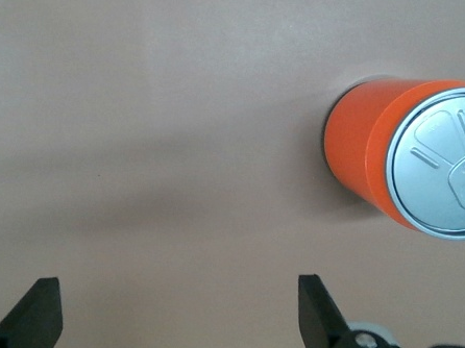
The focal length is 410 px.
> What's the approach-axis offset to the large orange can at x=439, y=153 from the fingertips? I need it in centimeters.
approximately 25.9 centimeters
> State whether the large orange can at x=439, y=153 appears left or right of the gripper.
right
